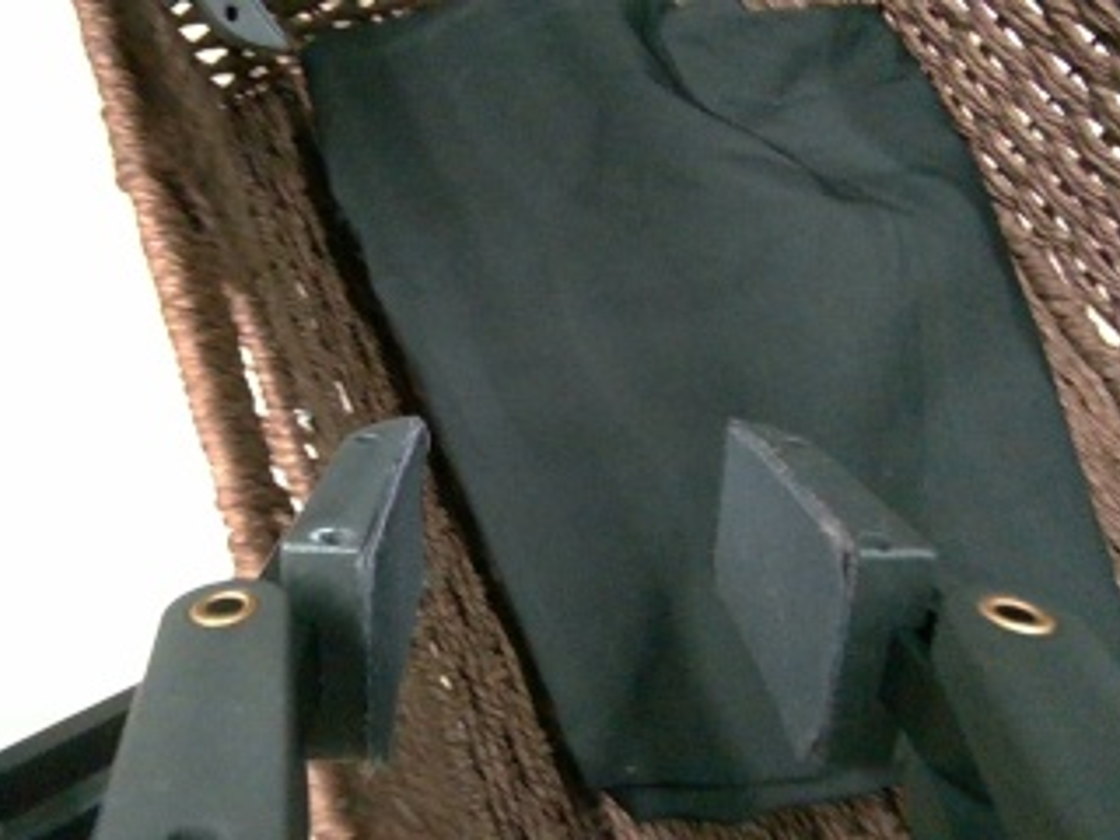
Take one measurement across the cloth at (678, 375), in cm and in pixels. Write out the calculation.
Physical size ≈ 18.3 cm
Endpoints: (449, 456), (1007, 260)
Apparent size = √((1007 − 449)² + (456 − 260)²) = 591 px
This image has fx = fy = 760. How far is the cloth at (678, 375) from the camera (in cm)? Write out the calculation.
Depth = focal length × physical size ÷ apparent size = 760 × 18.3 ÷ 591 = 23.5 cm
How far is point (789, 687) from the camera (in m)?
0.08
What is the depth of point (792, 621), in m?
0.08
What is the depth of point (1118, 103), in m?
0.22
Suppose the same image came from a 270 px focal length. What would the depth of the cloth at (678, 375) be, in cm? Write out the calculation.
Depth = focal length × physical size ÷ apparent size = 270 × 18.3 ÷ 591 = 8.4 cm
